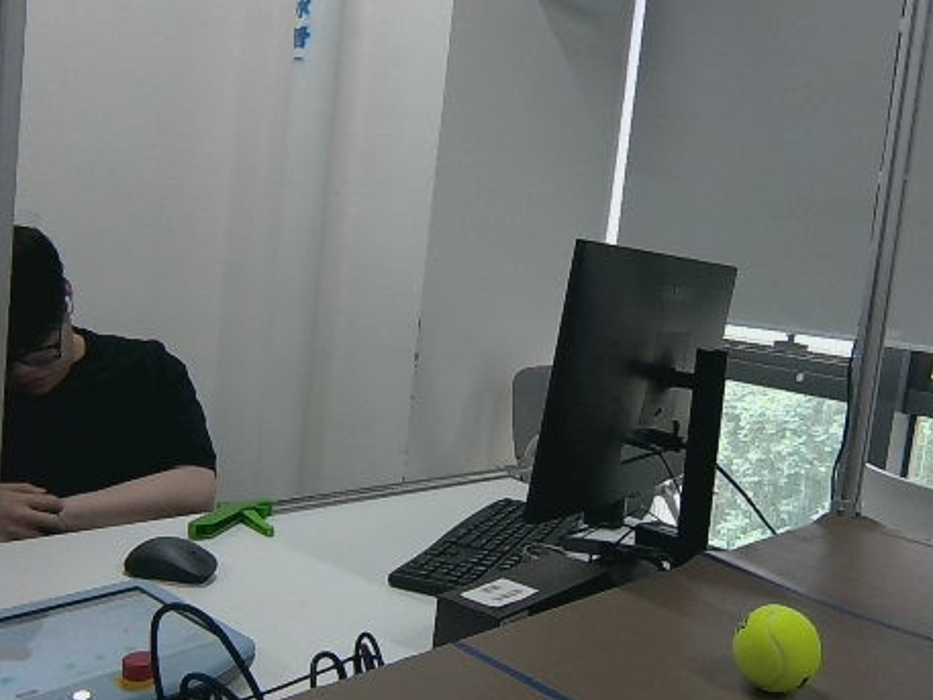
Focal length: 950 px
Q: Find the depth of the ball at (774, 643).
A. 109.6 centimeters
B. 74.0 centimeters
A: B
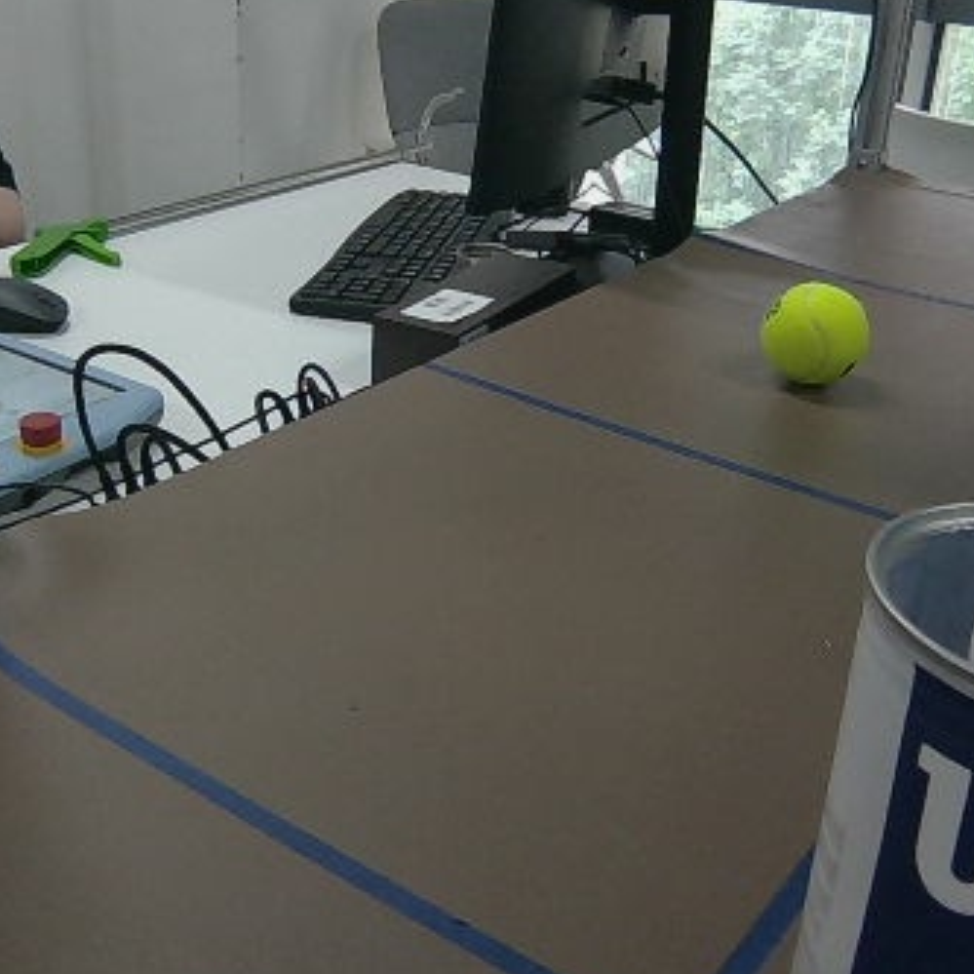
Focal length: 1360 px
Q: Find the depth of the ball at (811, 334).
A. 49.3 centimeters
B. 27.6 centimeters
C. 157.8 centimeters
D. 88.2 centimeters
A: D
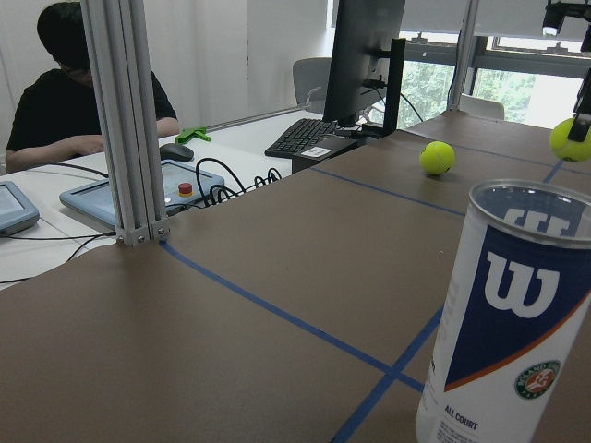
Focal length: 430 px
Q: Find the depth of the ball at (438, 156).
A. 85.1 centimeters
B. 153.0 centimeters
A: A
